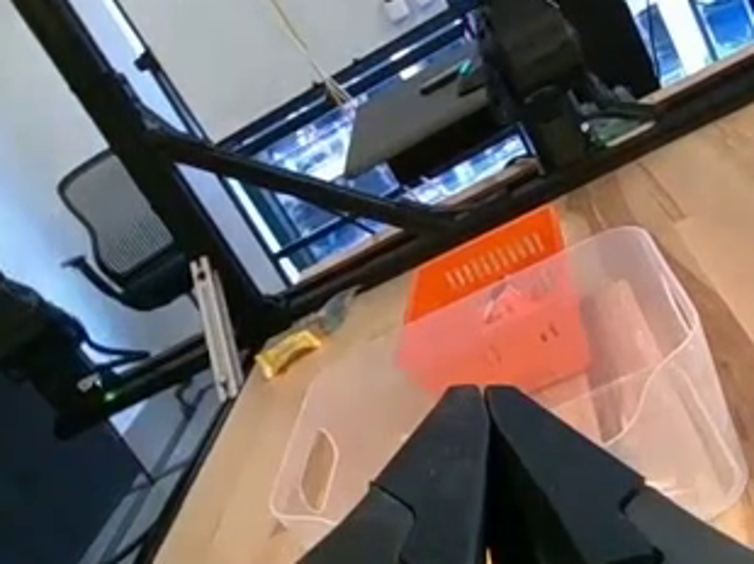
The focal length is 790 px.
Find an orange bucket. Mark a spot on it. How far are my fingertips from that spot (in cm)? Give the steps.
Where the fingertips would meet: at (499, 420), depth: about 10.9 cm
Orange bucket: at (514, 341), depth: about 44.1 cm
Ahead = object depth - fingertip depth = 44.1 - 10.9 = 33.2 cm
Right of the fingertips: about 4.1 cm
Down from the fingertips: about 1.3 cm
Total distance = sqrt(ahead^2 + right^2 + down^2) = sqrt(33.2^2 + 4.1^2 + 1.3^2) = 33.5 cm
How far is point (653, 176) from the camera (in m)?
0.672
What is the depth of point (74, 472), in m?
2.670
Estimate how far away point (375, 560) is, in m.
0.061
